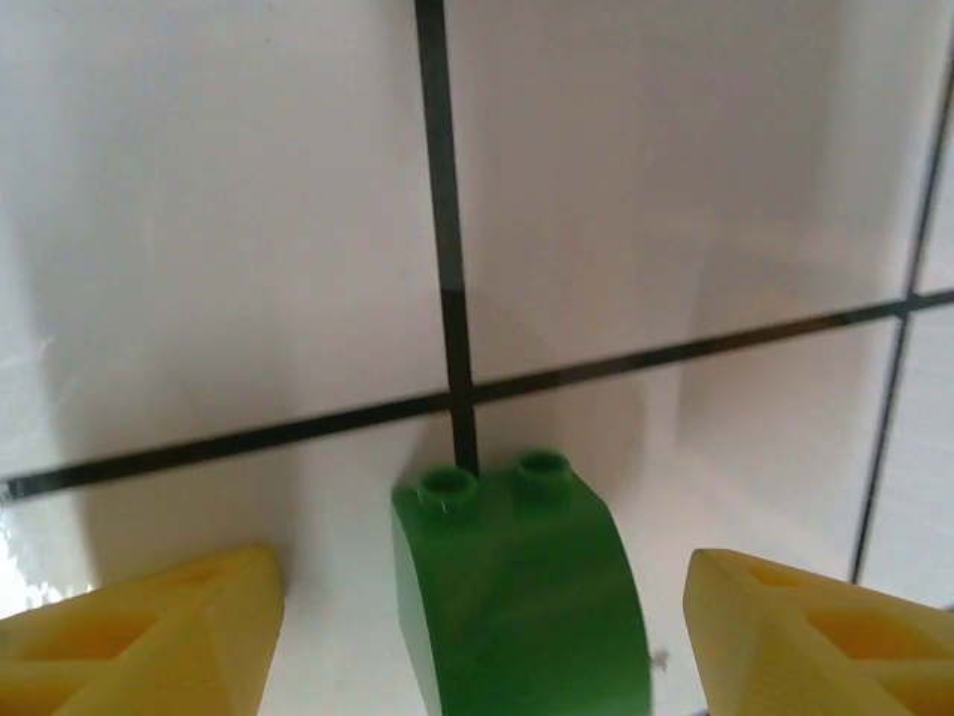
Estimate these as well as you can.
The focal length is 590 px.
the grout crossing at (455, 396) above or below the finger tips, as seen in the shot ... above
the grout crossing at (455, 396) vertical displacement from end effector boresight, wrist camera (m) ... 0.025 up
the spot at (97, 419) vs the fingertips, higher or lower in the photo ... higher
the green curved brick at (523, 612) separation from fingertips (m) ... 0.014
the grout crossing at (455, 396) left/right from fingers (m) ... 0.005 to the left
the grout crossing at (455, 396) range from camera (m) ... 0.095
